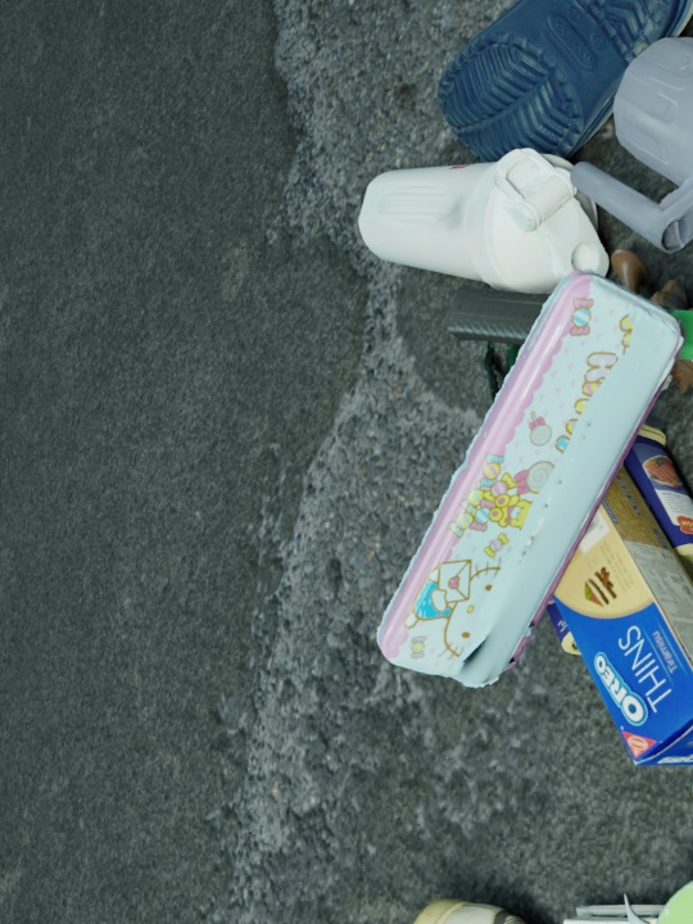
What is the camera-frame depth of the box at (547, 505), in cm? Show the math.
Edge pixels: (629, 294), (433, 676)
Real size parallel to the image plane ≈ 21.5 cm
Size in pixels = sqrt((629 - 433)^2 + (676 - 294)^2) = 429 px
Focal length ≈ 1180 px
Depth = focal length * real size / size in pixels = 1180 * 21.5 / 429 = 59.1 cm
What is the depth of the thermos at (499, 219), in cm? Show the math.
Edge pixels: (365, 245), (595, 205)
Real size parallel to the image plane ≈ 16.6 cm
Size in pixels = sqrt((595 - 365)^2 + (245 - 205)^2) = 233 px
Depth = focal length * real size / size in pixels = 1180 * 16.6 / 233 = 84.1 cm
